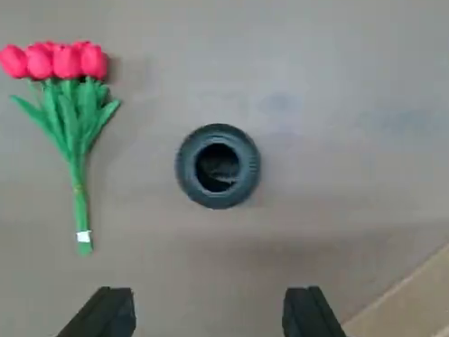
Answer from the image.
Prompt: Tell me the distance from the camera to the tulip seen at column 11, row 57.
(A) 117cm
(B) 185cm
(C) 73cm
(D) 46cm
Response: D

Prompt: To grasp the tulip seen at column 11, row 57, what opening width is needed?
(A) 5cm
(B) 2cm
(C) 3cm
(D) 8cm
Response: C

